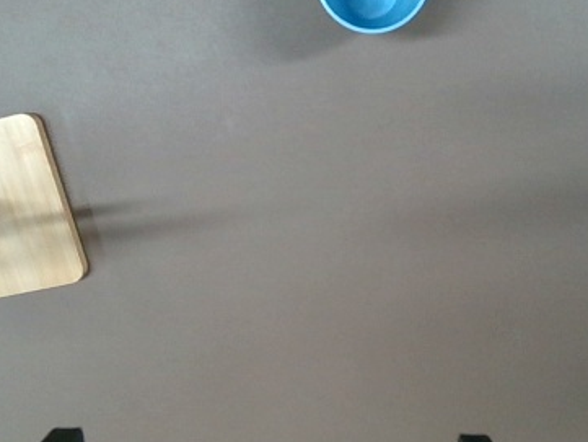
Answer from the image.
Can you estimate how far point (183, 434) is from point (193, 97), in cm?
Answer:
Roughly 34 cm.
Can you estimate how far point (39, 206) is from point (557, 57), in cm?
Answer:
Roughly 48 cm.
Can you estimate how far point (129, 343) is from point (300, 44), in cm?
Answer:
Roughly 33 cm.
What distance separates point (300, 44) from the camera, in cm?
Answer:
About 54 cm.
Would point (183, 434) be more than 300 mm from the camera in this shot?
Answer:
Yes.
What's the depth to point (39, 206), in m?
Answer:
Close to 0.58 m.
